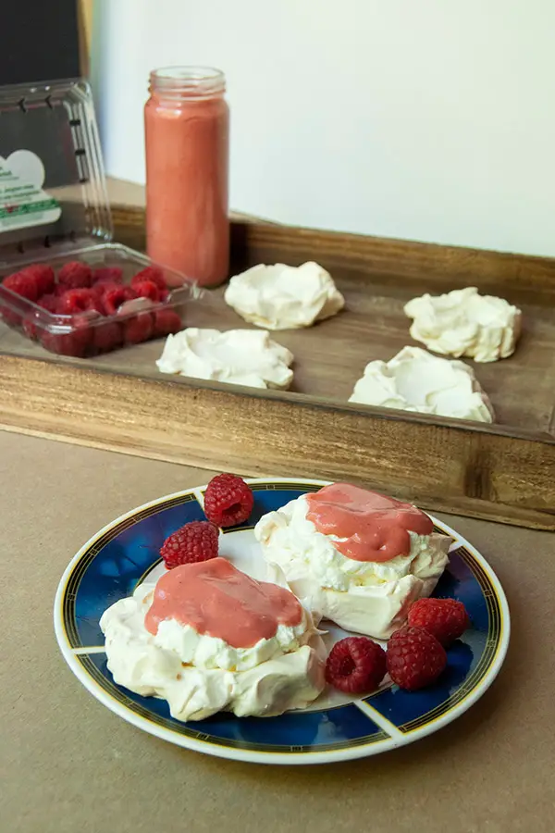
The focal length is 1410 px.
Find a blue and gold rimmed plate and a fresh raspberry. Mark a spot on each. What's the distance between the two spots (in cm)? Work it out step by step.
Blue and gold rimmed plate: pixel (331, 708), depth: about 59.8 cm
Fresh raspberry: pixel (439, 618), depth: about 62.6 cm
Offset in the image plane: about 6.0 cm
Depth offset = 62.6 - 59.8 = 2.8 cm
Distance = sqrt(offset in the image plane^2 + depth offset^2) = sqrt(6.0^2 + 2.8^2) = 6.6 cm
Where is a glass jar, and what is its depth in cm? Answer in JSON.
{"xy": [187, 172], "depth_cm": 98.4}
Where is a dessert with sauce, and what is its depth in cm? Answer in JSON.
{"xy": [215, 642], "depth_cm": 59.7}
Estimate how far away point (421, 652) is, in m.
0.60
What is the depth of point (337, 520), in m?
0.66
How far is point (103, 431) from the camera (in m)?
0.82
